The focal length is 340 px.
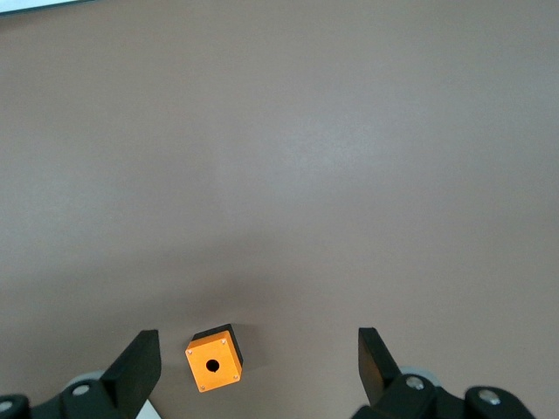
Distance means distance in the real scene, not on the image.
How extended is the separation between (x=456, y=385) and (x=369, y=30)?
0.669 m

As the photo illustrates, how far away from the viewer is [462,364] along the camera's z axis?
2.068 ft

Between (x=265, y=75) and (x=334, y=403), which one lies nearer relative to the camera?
(x=265, y=75)

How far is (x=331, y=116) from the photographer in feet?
1.937

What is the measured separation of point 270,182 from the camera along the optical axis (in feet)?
1.962

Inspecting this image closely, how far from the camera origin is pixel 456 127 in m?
0.595

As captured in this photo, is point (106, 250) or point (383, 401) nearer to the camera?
point (383, 401)

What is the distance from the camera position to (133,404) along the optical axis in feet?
0.414

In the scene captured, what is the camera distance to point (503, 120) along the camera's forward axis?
1.952 feet

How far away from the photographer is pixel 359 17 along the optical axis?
0.577 metres

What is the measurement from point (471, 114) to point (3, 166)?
32.58 inches

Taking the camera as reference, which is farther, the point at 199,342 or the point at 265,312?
the point at 265,312

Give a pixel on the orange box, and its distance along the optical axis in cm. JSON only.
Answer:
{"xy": [213, 359], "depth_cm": 58.0}

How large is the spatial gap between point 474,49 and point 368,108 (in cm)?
21.2

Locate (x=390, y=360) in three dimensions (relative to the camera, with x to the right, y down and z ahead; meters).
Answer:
(0.038, 0.053, 0.118)

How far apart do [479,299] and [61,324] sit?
769 mm

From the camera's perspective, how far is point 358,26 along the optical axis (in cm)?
57.8

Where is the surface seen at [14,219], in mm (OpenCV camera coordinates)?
(-475, 15, 595)
